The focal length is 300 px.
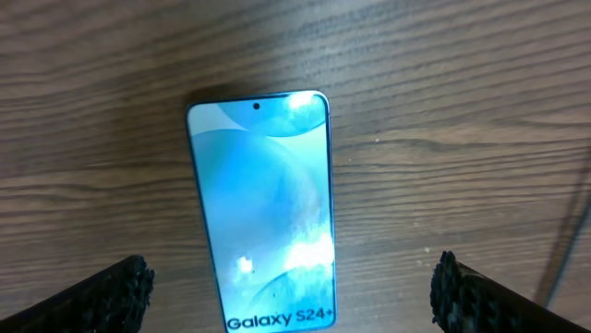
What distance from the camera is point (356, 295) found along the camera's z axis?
21.4 centimetres

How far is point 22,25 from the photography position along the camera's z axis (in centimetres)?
14.7

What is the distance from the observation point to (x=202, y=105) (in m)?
0.156

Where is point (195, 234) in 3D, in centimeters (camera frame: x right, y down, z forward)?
(-6.4, 4.2, 18.9)

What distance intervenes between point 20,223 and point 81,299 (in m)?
0.158

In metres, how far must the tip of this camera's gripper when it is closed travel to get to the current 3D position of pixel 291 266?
0.091

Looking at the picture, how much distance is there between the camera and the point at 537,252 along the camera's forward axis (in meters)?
0.219

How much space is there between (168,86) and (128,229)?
3.61 inches

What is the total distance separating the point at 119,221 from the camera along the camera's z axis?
0.182 m

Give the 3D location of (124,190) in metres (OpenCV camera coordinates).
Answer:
(-0.102, 0.013, 0.176)

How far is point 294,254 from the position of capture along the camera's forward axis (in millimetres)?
180

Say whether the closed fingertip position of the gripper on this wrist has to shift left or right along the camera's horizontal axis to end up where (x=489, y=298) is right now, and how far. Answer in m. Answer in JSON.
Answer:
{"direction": "right", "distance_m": 0.048}

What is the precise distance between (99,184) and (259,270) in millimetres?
106

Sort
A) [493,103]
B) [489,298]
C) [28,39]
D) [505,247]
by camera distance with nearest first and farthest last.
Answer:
[489,298], [28,39], [493,103], [505,247]

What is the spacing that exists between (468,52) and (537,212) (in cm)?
12.6

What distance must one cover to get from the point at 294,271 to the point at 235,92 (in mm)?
111

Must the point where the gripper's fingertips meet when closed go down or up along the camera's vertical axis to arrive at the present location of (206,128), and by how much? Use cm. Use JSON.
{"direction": "up", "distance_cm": 5.4}

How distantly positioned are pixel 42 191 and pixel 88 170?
30mm

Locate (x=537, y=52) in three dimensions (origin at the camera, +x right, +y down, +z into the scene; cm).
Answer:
(14.2, -6.8, 17.5)

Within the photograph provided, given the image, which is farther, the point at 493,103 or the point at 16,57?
the point at 493,103

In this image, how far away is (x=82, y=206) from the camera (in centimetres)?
17.7

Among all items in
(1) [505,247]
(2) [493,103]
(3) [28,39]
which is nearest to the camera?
(3) [28,39]

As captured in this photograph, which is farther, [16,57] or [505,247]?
[505,247]

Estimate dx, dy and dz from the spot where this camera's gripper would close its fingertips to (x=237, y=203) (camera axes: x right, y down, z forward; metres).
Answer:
(-0.032, -0.014, 0.073)

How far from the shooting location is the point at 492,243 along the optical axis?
0.697 feet

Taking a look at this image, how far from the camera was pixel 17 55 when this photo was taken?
15.1 cm
